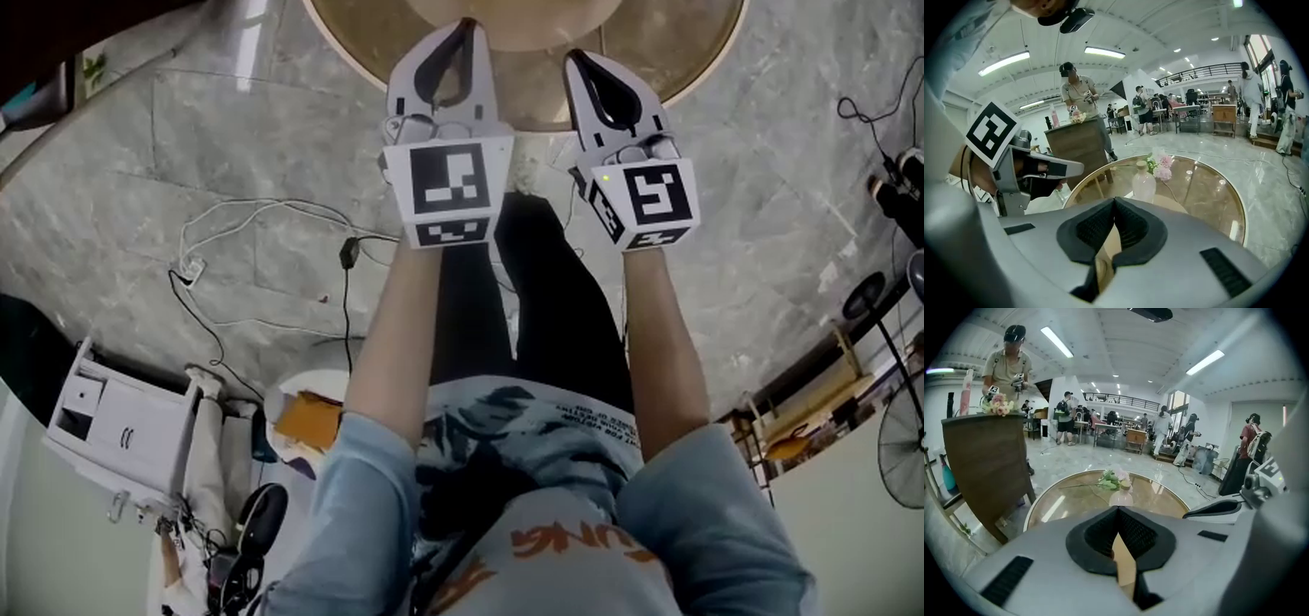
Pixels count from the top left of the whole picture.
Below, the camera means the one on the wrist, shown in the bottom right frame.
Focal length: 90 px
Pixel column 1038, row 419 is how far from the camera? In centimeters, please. around 274.3 cm
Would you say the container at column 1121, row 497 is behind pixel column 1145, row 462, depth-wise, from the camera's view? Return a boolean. false
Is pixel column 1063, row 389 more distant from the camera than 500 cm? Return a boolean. false
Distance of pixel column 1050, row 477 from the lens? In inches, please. around 41.1 in
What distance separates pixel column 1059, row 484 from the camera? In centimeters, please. around 35.4 cm
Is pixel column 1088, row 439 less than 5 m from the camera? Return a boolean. true
